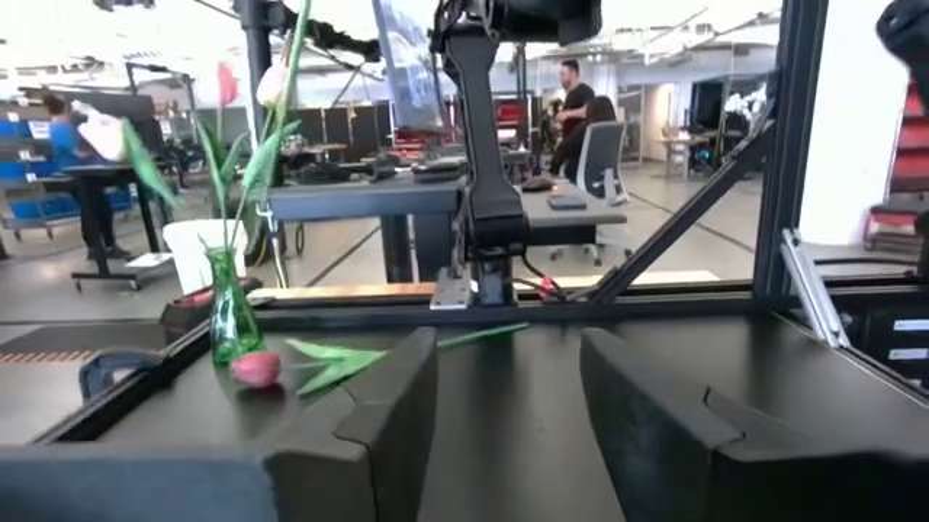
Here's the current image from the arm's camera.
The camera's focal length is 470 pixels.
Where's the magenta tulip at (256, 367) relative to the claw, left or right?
Left.
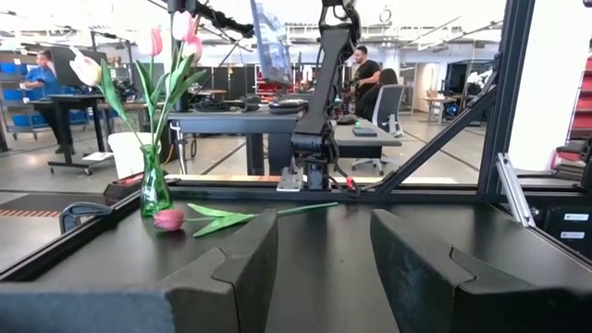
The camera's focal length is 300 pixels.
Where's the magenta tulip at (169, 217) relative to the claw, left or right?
Left.
